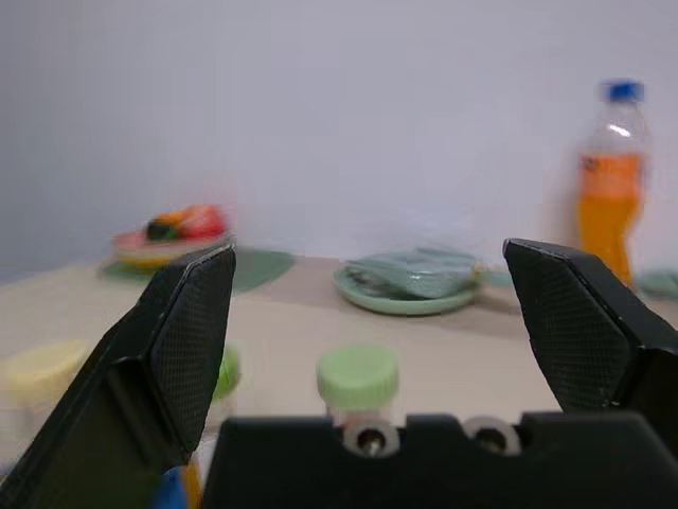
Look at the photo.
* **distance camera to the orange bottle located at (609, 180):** 43.4 cm
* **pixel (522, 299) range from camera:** 9.4 cm
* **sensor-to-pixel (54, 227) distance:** 99.1 cm
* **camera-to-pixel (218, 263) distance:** 8.9 cm
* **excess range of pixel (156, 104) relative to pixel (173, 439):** 71.9 cm
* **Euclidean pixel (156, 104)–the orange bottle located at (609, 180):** 74.9 cm
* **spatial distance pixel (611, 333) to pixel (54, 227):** 117.4 cm
